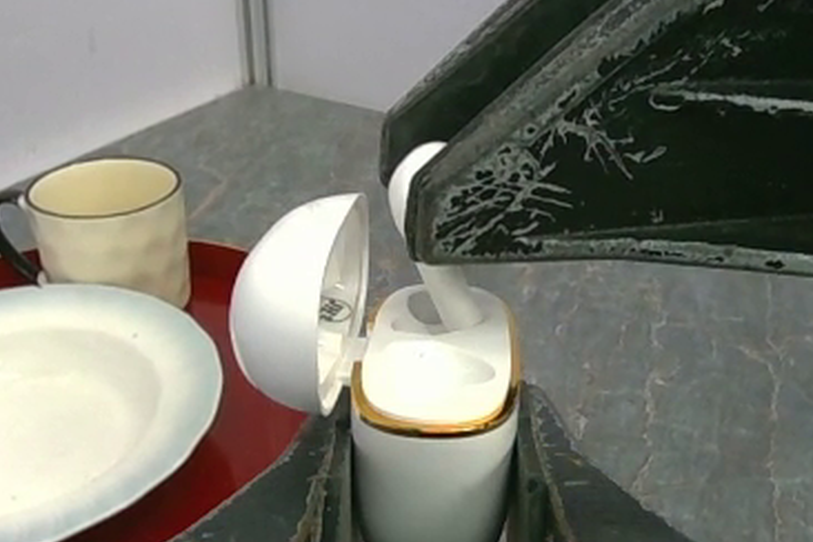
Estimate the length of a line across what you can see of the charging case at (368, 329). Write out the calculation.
Real size: about 5.1 cm
Opposite edges: (286, 214), (503, 520)
Size in the image = sqrt((503 - 286)^2 + (520 - 214)^2) = 375 px
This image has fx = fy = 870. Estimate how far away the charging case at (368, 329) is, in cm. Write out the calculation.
Depth = focal length * real size / size in the image = 870 * 5.1 / 375 = 11.8 cm
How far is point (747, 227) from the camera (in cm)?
12.9
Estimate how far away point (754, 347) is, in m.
0.563
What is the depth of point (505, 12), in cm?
13.0
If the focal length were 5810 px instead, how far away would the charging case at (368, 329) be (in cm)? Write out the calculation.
Depth = focal length * real size / size in the image = 5810 * 5.1 / 375 = 79.0 cm
